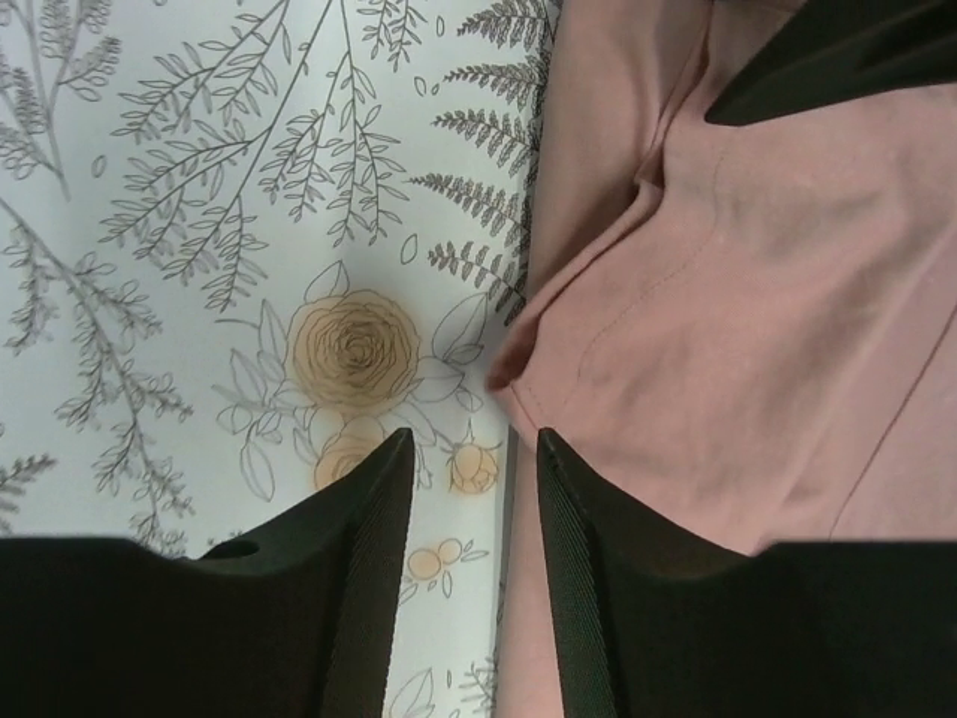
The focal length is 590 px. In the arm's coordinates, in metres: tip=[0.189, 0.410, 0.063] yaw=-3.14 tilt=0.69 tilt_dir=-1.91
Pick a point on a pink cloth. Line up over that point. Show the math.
Pink cloth: at (733, 337)
Where the gripper would land: (438, 394)
Gap right in the picture: about 0.095 m
Gap up in the picture: about 0.018 m
Picture right, in the arm's axes = (cos(yaw), sin(yaw)) = (cos(-3.14), sin(-3.14)) = (-1.000, -0.002)
Picture up, in the arm's axes = (-sin(yaw), cos(yaw)) = (0.002, -1.000)
Move = gap right * picture right + gap up * picture up = 0.095 * (-1.000, -0.002) + 0.018 * (0.002, -1.000) = (-0.095, -0.018) m
Goal = tip + move = (0.189, 0.410) + (-0.095, -0.018) = (0.094, 0.392) m
Distance to move = sqrt((-0.095)^2 + (-0.018)^2) = 0.097 m
Lined up before moving (within 0.02 m)? 0.097 >= 0.02, so no
